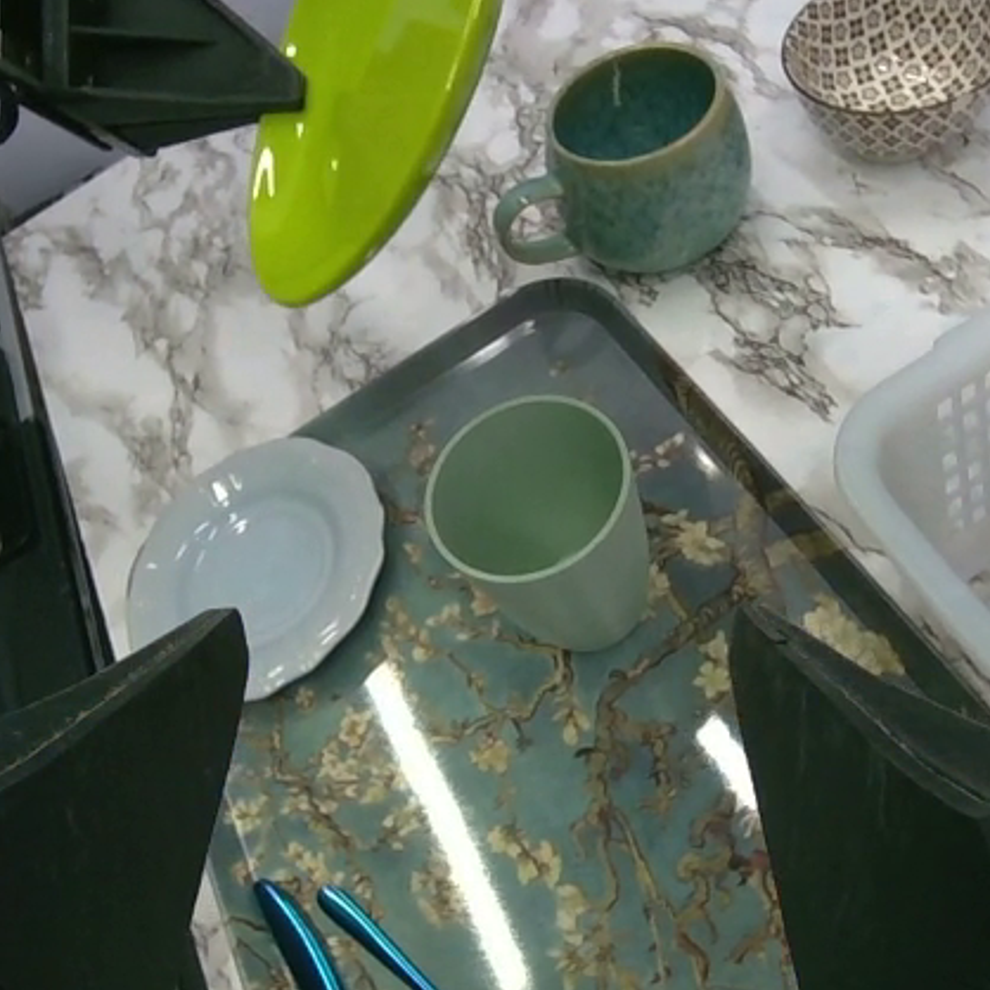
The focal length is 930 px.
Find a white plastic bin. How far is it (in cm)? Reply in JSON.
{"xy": [950, 444], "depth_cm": 34.4}
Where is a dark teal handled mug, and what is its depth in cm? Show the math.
Location: (650, 164)
Endpoints: (616, 268), (633, 48)
Apparent size = √((633 - 616)² + (268 - 48)²) = 221 px
True size ≈ 11.6 cm
Distance from the camera = focal length × true size / apparent size = 930 × 11.6 / 221 = 48.8 cm
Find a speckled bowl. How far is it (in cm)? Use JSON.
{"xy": [898, 53], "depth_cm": 51.6}
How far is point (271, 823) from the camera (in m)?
0.424
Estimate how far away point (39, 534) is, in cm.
55.9
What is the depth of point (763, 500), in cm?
42.6
